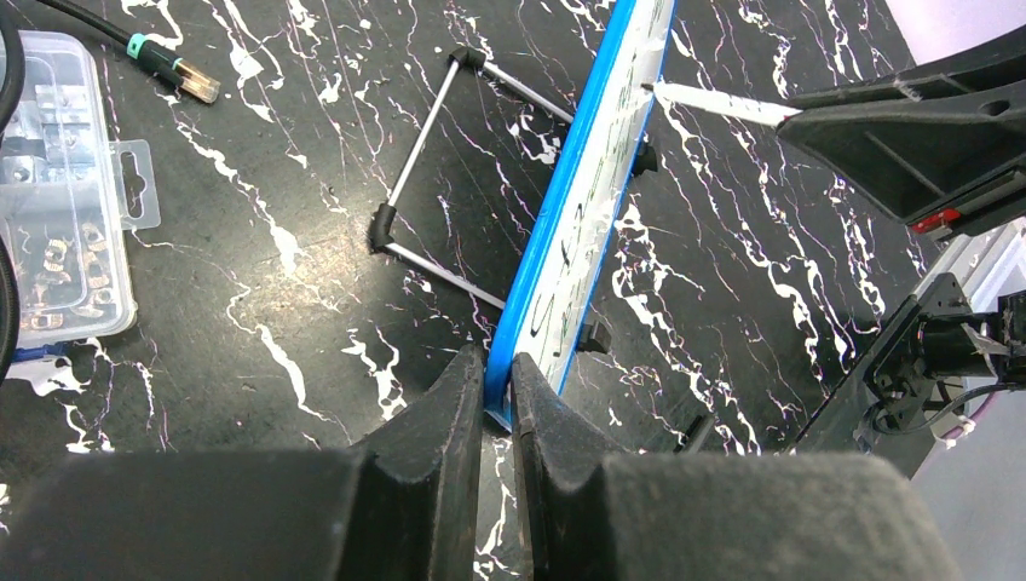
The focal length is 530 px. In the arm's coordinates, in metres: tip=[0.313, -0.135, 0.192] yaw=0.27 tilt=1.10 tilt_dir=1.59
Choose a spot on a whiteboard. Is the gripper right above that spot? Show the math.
Whiteboard: at (522, 332)
Going straight down, the gripper lands at: (369, 370)
Offset right in the picture ≈ 0.003 m
Offset up in the picture ≈ 0.006 m
Picture right, in the arm's axes = (cos(yaw), sin(yaw)) = (cos(0.27), sin(0.27)) = (0.964, 0.267)
Picture up, in the arm's axes = (-sin(yaw), cos(yaw)) = (-0.267, 0.964)
Move = offset right × picture right + offset up × picture up = 0.003 × (0.964, 0.267) + 0.006 × (-0.267, 0.964) = (0.001, 0.007) m
New position = tip + move = (0.313, -0.135) + (0.001, 0.007) = (0.314, -0.128) m
Distance to move = √(0.001² + 0.007²) = 0.007 m
Lined up (within 0.02 m)? 0.007 < 0.02, so yes
